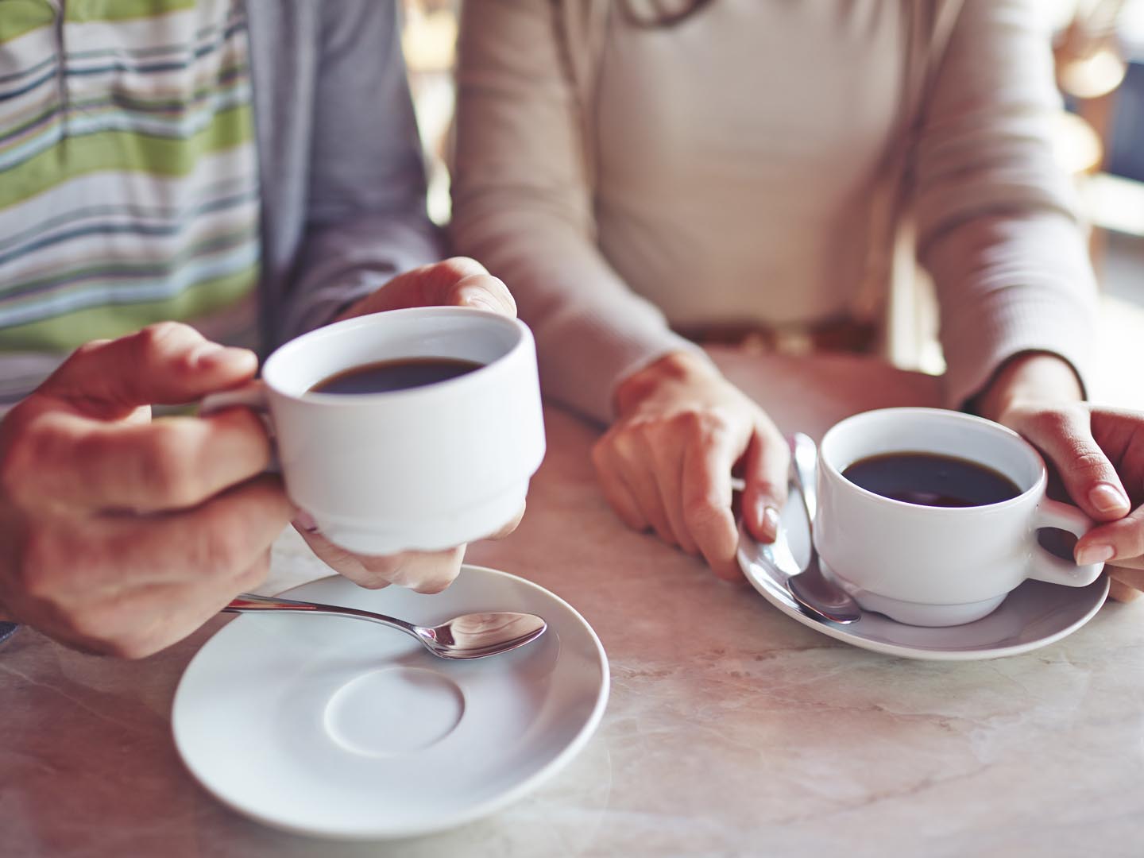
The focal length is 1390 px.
Which is farther from the spot the photo was taken from, the white coffee cup seen at (406, 433) or the dark brown beverage seen at (931, 481)?
the dark brown beverage
Give the depth of the white saucer seen at (388, 709) relative to the camera. [centimetres]
about 48.1 cm
How far does the camera sit from the silver teaspoon seen at (430, 636) (centimetres)?
about 50.7 cm
How far back from the lens is pixel (699, 662) (centimetres)?
about 51.0 cm
is pixel (198, 454) closer than 20 cm to the camera
True or false?
false
What's the length of the vector from the white coffee cup seen at (406, 433) to the white saucer seen at (388, 709) (centimetres)?
about 11.6 cm
Relative to the camera, is pixel (331, 481) nearer than pixel (560, 513)? True or false?
true
need distance the dark brown beverage seen at (931, 481) to the silver teaspoon seen at (430, 636)
[centimetres]
about 20.1 cm
